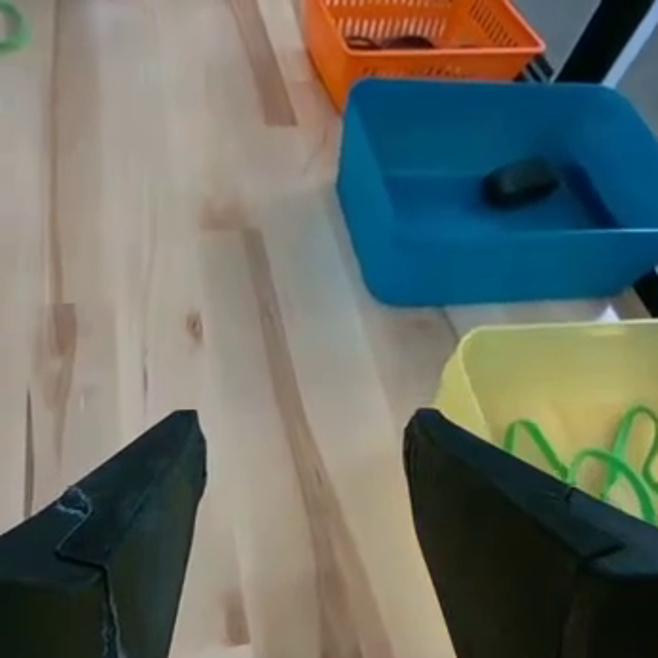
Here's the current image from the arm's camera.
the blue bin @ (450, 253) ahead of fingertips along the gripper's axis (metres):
0.205
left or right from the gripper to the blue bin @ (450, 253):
right
